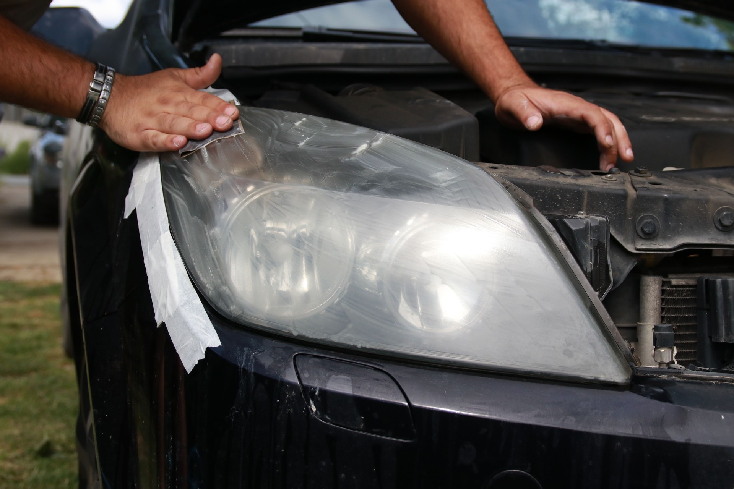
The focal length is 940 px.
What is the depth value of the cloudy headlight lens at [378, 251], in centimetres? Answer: 105.1 cm
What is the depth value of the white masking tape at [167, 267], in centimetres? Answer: 108.8 cm
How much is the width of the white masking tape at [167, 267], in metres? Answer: 0.042 m
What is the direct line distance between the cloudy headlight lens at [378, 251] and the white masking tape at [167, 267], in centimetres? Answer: 24.8 cm
